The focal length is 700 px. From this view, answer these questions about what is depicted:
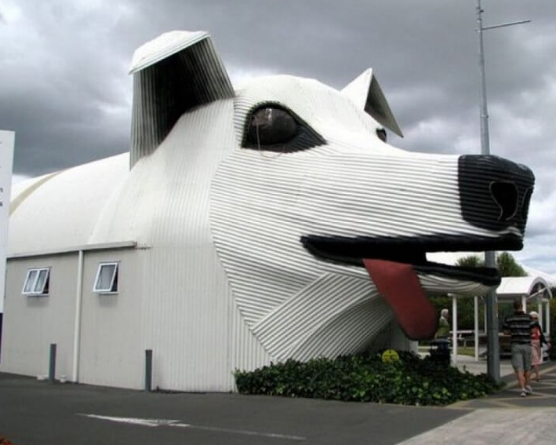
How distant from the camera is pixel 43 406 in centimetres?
1052

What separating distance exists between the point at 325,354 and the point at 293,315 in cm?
87

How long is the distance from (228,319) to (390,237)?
3136 millimetres

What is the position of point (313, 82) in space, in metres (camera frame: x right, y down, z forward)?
(0.64, -2.55, 12.84)

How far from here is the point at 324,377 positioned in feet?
35.9

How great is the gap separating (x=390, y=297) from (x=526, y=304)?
13250 mm

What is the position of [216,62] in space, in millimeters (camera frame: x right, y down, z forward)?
(-1068, -2793, 12288)

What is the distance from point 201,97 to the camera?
12.9m

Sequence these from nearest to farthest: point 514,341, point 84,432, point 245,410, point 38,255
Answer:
point 84,432, point 245,410, point 514,341, point 38,255

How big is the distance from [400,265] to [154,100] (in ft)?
18.7

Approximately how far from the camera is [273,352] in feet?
37.7

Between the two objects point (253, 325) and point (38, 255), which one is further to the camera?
point (38, 255)

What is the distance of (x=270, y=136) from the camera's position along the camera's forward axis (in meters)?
11.9

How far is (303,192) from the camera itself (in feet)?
36.8

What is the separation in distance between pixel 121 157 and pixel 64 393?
22.5 feet

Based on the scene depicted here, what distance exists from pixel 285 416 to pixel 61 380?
6493 millimetres

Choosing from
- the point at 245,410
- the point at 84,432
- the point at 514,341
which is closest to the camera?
the point at 84,432

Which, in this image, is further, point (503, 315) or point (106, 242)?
point (503, 315)

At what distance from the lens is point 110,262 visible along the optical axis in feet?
43.4

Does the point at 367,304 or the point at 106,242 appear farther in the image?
the point at 106,242

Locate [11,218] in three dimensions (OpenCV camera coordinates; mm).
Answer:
(-7180, -106, 18957)

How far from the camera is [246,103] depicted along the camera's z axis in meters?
12.3

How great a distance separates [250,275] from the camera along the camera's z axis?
37.8 ft
